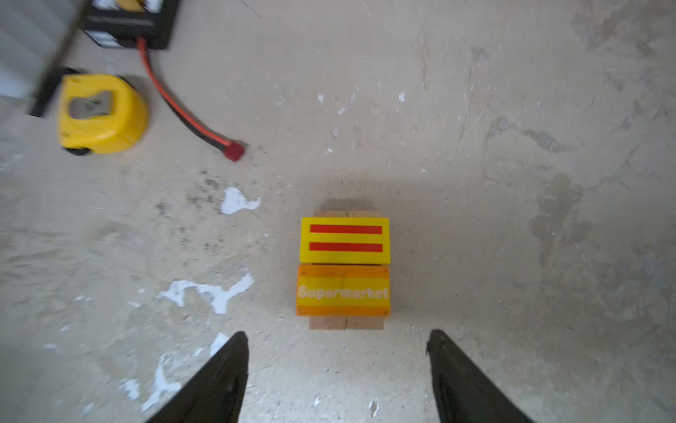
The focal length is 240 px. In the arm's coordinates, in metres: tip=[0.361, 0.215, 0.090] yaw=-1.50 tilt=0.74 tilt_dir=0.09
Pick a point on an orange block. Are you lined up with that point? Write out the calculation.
Orange block: at (343, 291)
Going straight down, the gripper lands at: (337, 320)
Error right in the picture ≈ 0.004 m
Error up in the picture ≈ 0.018 m
Picture right, in the arm's axes = (cos(yaw), sin(yaw)) = (cos(-1.50), sin(-1.50)) = (0.071, -0.997)
Picture up, in the arm's axes = (-sin(yaw), cos(yaw)) = (0.997, 0.071)
Move = error right × picture right + error up × picture up = 0.004 × (0.071, -0.997) + 0.018 × (0.997, 0.071) = (0.018, -0.003) m
New position = tip + move = (0.361, 0.215) + (0.018, -0.003) = (0.379, 0.212) m
Distance to move = √(0.018² + (-0.003)²) = 0.018 m
Lined up (within 0.02 m)? 0.018 < 0.02, so yes
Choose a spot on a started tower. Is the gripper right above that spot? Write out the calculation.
Started tower: at (344, 267)
Going straight down, the gripper lands at: (337, 320)
Error right in the picture ≈ 0.005 m
Error up in the picture ≈ 0.031 m
Picture right, in the arm's axes = (cos(yaw), sin(yaw)) = (cos(-1.50), sin(-1.50)) = (0.071, -0.997)
Picture up, in the arm's axes = (-sin(yaw), cos(yaw)) = (0.997, 0.071)
Move = error right × picture right + error up × picture up = 0.005 × (0.071, -0.997) + 0.031 × (0.997, 0.071) = (0.031, -0.003) m
New position = tip + move = (0.361, 0.215) + (0.031, -0.003) = (0.392, 0.212) m
Distance to move = √(0.031² + (-0.003)²) = 0.031 m
Lined up (within 0.02 m)? 0.031 ≥ 0.02, so no
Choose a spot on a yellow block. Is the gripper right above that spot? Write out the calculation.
Yellow block: at (345, 239)
Going straight down, the gripper lands at: (337, 320)
Error right in the picture ≈ 0.005 m
Error up in the picture ≈ 0.048 m
Picture right, in the arm's axes = (cos(yaw), sin(yaw)) = (cos(-1.50), sin(-1.50)) = (0.071, -0.997)
Picture up, in the arm's axes = (-sin(yaw), cos(yaw)) = (0.997, 0.071)
Move = error right × picture right + error up × picture up = 0.005 × (0.071, -0.997) + 0.048 × (0.997, 0.071) = (0.048, -0.002) m
New position = tip + move = (0.361, 0.215) + (0.048, -0.002) = (0.409, 0.213) m
Distance to move = √(0.048² + (-0.002)²) = 0.048 m
Lined up (within 0.02 m)? 0.048 ≥ 0.02, so no
